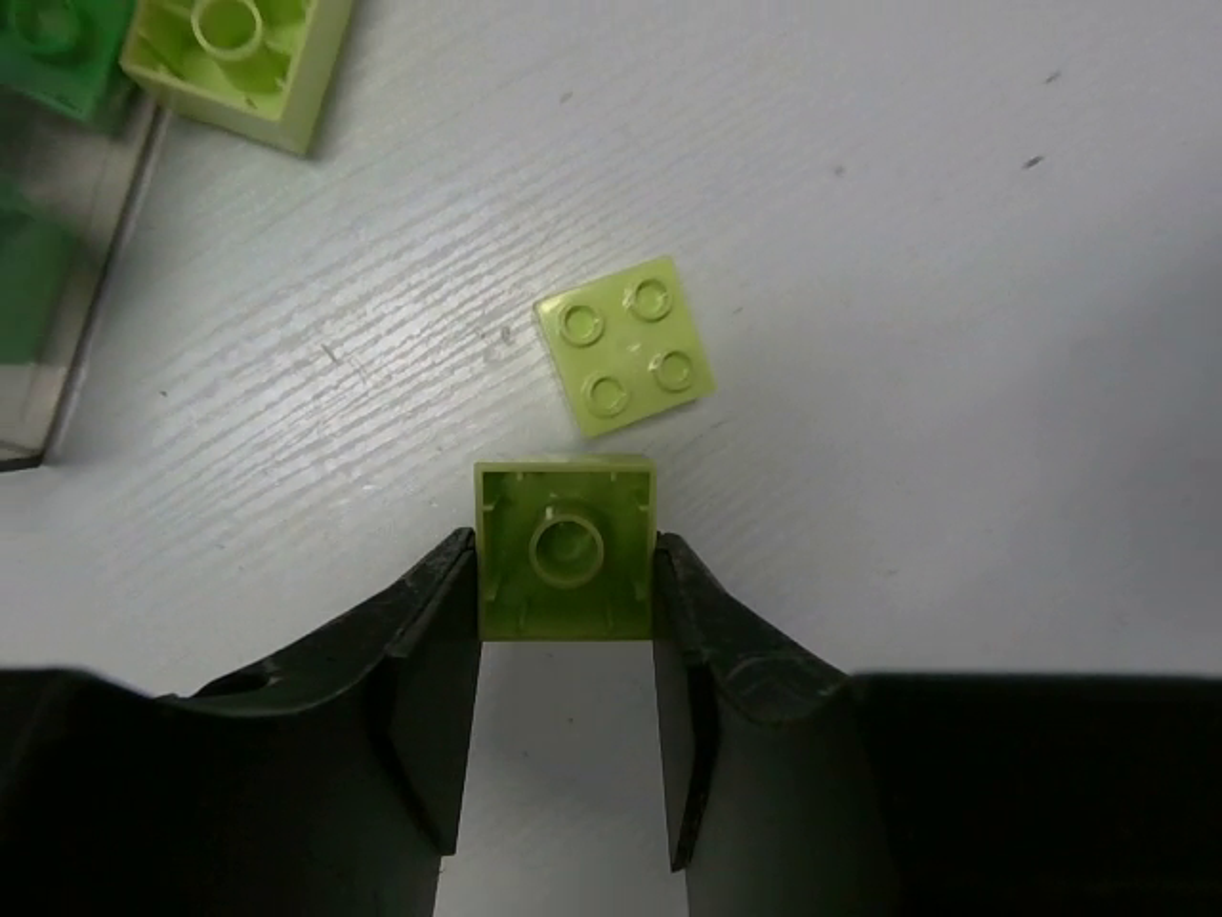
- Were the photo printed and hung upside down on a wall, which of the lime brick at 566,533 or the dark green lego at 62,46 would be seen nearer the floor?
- the dark green lego
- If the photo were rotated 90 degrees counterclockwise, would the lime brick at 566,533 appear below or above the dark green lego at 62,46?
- above
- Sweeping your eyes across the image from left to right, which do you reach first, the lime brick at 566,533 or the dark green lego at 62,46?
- the dark green lego
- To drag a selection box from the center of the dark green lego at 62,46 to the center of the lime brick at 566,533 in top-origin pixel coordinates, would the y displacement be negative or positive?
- positive
